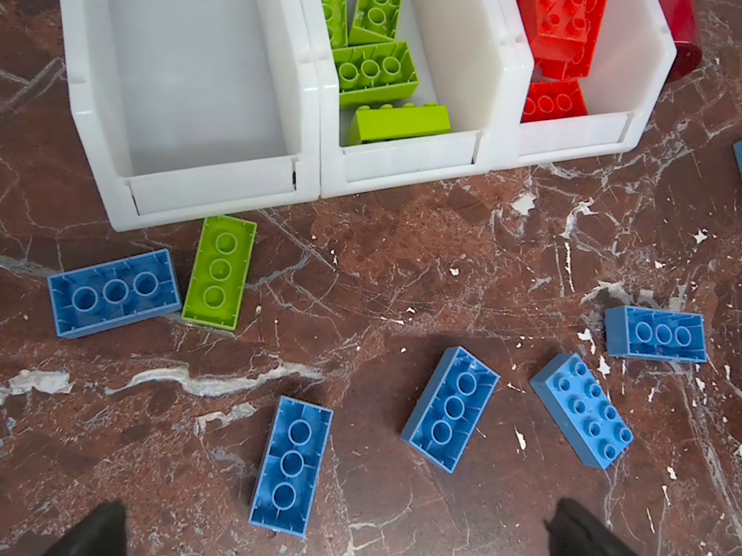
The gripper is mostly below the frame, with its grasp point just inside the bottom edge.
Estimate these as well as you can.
required lateral move for the blue brick at (438, 429): Right
tool tip to the blue lego at (571, 394): 26.2 cm
end effector tip to the lime green lego at (212, 303) distance: 20.3 cm
